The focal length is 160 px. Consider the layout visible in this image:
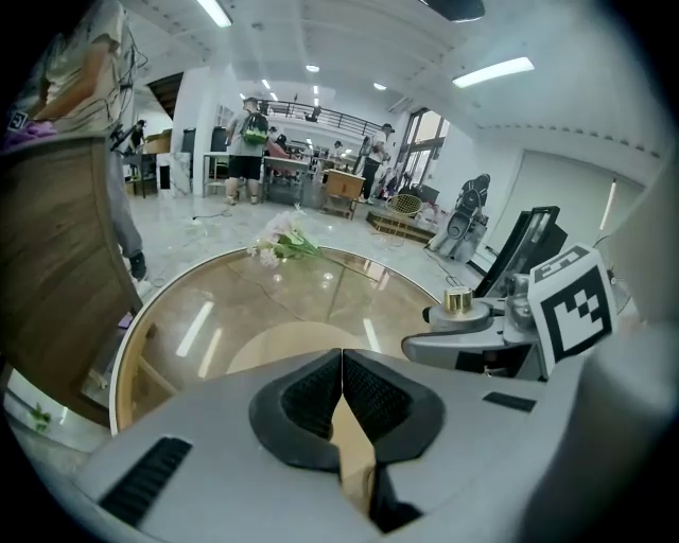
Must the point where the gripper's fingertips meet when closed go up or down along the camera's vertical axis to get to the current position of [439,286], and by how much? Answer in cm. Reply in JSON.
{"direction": "down", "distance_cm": 11.5}

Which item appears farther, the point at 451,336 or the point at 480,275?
the point at 480,275

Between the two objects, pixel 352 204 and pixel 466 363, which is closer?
pixel 466 363

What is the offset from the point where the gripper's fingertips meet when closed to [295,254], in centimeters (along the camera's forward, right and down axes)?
(23.1, -10.5, -8.9)

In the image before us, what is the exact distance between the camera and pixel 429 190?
3141 mm

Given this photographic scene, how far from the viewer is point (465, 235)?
2.33 metres

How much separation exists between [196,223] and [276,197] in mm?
1592

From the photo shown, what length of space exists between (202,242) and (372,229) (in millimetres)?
2284

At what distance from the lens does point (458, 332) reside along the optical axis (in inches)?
4.75

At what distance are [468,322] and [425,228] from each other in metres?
3.53

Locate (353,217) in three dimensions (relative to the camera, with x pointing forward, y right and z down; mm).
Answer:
(2925, 264, -994)

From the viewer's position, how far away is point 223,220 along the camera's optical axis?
1.47 metres

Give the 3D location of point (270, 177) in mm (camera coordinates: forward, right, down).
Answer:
(2467, -1235, -1647)

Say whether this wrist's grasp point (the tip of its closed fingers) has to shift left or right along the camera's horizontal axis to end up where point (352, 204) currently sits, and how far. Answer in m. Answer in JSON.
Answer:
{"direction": "right", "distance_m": 0.225}

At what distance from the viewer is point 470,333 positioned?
0.11 meters

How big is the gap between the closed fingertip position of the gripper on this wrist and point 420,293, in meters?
0.36

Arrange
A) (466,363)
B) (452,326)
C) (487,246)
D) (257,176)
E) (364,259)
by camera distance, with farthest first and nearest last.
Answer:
1. (487,246)
2. (257,176)
3. (364,259)
4. (452,326)
5. (466,363)

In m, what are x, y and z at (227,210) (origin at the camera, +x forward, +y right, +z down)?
(1.746, -1.448, -0.776)

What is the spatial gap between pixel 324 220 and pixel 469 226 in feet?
8.04

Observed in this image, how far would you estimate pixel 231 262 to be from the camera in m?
0.32

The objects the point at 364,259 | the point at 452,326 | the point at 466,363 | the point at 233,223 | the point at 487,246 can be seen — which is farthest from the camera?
the point at 487,246

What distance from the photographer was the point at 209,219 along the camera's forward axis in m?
1.42

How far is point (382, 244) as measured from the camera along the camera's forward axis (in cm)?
205.5

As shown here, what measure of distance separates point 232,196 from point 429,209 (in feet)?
11.68

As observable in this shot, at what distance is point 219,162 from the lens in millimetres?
2091

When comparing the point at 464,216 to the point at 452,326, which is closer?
the point at 452,326

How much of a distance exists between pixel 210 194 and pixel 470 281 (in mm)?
4442
